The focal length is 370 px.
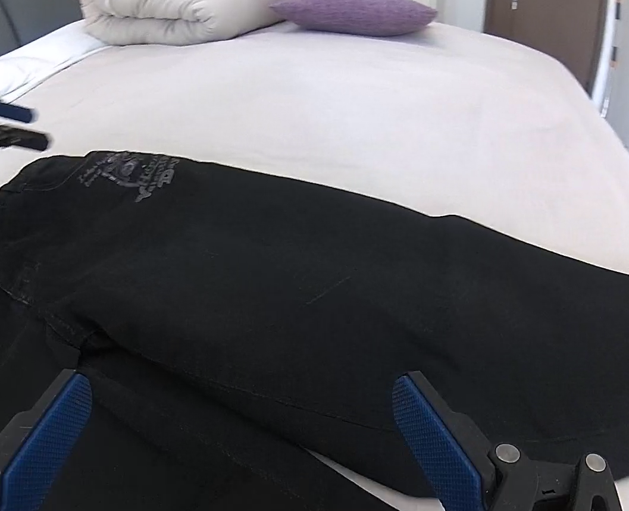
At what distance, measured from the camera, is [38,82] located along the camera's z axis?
2.902ft

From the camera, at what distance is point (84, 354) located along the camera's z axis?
220mm

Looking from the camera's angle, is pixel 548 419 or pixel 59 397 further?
pixel 548 419

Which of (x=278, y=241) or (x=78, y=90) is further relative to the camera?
(x=78, y=90)

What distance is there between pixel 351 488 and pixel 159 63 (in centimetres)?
100.7

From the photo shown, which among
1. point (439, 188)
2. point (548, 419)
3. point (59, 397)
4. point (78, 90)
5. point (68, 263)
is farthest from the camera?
point (78, 90)

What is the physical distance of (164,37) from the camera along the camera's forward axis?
0.948m

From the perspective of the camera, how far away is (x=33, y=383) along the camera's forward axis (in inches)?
7.75

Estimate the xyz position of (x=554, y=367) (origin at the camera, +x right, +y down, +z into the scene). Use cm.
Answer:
(17.9, 7.7, 21.9)

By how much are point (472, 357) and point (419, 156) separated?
0.339 metres

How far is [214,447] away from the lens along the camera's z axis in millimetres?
190

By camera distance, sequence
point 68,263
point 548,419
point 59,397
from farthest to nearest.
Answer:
point 68,263, point 548,419, point 59,397

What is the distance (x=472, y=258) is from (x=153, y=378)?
27.2cm

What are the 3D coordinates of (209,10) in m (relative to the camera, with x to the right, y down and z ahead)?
(-0.264, -0.700, 0.849)

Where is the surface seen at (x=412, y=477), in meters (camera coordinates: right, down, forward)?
(0.062, 0.126, 0.182)

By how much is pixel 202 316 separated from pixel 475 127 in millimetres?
553

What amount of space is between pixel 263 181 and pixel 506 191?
326mm

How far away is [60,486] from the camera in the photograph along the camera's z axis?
0.154 m

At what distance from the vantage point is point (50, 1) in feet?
3.465

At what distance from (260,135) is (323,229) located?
265 millimetres

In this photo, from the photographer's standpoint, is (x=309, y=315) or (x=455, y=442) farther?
(x=309, y=315)

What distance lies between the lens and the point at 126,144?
1.761 feet

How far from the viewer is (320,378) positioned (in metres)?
0.223
